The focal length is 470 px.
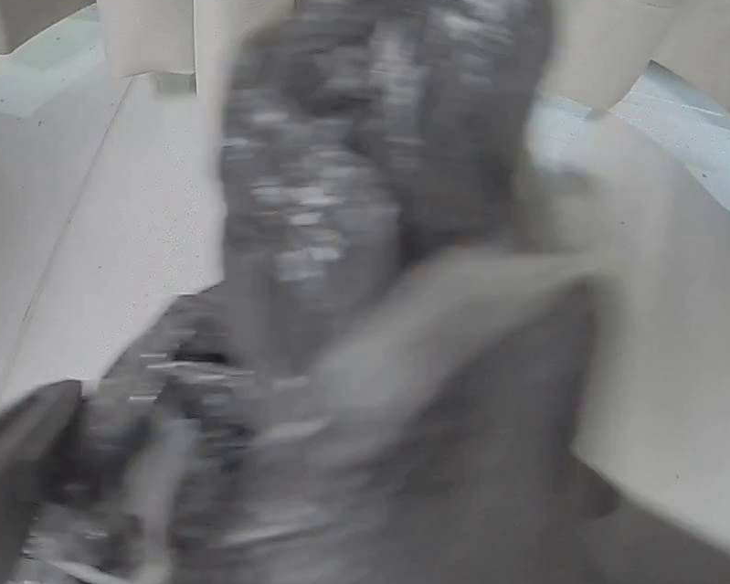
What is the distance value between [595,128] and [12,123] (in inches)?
15.83

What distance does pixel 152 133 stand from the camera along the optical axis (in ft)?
0.76

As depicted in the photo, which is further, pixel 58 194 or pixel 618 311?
pixel 618 311

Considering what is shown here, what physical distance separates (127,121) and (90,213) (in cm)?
6.8

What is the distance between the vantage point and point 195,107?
24.8cm

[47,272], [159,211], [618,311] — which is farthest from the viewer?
[618,311]

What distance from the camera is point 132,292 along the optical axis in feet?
0.62

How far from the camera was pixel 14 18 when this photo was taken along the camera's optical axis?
0.18 m

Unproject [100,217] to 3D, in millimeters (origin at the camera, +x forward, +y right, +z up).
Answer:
(201, -125, 30)

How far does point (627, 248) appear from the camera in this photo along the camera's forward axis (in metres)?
0.29

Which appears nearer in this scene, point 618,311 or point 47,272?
point 47,272

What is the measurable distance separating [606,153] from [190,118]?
289 millimetres

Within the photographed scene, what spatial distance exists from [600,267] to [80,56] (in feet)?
1.14

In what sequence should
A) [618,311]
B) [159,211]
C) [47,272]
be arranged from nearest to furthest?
1. [47,272]
2. [159,211]
3. [618,311]

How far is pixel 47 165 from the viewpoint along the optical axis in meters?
0.20

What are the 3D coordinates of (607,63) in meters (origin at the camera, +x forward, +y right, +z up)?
(0.265, 0.158, 0.128)

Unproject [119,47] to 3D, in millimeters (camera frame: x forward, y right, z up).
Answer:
(190, -120, 118)

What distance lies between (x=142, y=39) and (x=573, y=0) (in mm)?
246

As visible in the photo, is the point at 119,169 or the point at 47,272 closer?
the point at 47,272

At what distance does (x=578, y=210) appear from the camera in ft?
0.95

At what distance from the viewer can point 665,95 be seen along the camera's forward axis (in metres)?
0.38

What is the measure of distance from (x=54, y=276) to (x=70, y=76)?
14.6 cm

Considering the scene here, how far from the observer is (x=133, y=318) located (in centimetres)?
18.9
